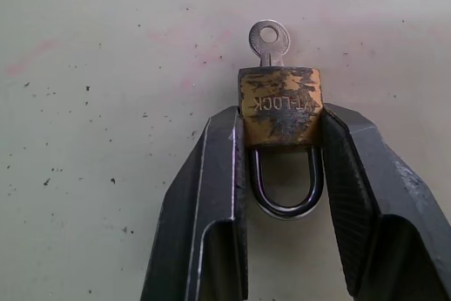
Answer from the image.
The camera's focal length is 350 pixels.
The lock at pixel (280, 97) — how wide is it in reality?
2.1 cm

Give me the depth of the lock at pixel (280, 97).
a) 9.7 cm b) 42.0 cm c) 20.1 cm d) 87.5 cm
a

